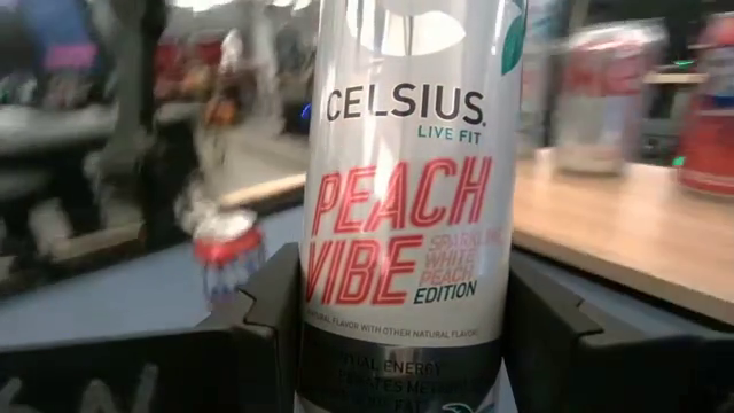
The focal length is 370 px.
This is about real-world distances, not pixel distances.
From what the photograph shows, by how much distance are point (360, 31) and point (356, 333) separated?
6.1cm

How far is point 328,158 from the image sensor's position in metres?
0.079

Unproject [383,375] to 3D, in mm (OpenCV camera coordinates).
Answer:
(3, 32, 72)

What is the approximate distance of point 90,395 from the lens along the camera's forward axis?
36 mm

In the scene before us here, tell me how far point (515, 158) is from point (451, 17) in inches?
1.32

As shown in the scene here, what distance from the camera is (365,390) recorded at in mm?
73

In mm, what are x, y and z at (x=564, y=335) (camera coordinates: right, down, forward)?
(36, 24, 69)

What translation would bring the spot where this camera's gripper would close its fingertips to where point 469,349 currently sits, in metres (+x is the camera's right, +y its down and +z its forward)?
(0.009, 0.010, -0.034)

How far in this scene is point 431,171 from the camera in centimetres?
7.3

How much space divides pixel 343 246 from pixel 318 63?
0.141ft

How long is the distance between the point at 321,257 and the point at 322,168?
0.019 m

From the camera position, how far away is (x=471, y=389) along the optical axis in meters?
0.075

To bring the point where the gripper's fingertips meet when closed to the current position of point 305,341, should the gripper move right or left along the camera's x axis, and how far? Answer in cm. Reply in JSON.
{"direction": "left", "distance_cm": 2.5}

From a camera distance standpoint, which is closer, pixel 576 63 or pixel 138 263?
pixel 576 63

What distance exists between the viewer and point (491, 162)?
0.077 meters

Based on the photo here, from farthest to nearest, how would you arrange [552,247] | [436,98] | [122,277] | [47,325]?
[122,277], [47,325], [552,247], [436,98]

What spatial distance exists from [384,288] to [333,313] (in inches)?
0.48

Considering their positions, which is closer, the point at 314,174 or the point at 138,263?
the point at 314,174

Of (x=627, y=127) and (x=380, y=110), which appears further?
(x=627, y=127)

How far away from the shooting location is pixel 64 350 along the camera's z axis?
35 millimetres

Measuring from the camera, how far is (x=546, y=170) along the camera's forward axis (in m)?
0.352

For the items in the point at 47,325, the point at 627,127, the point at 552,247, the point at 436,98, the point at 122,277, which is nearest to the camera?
the point at 436,98

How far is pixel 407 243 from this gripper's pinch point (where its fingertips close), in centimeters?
3.8

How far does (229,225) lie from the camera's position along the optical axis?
359 millimetres

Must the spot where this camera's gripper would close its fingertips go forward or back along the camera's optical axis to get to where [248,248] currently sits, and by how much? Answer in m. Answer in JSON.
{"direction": "forward", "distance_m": 0.228}

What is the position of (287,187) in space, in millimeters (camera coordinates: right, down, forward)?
(-165, -43, 742)

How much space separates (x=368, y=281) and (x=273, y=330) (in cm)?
2.0
